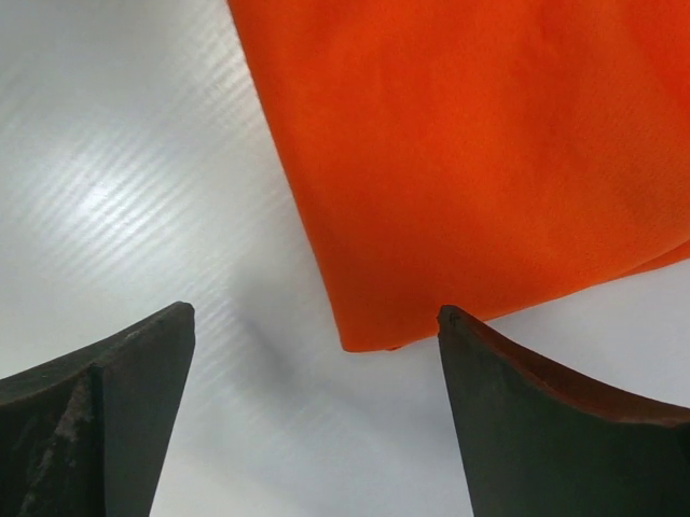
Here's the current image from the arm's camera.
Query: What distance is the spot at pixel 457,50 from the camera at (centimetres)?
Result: About 15.7 centimetres
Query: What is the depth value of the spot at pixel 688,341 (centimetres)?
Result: About 19.2 centimetres
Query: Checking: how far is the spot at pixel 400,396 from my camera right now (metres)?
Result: About 0.189 metres
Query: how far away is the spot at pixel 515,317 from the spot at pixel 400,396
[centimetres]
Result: About 5.6 centimetres
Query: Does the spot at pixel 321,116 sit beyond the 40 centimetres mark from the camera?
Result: No
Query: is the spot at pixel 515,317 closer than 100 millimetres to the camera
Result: No
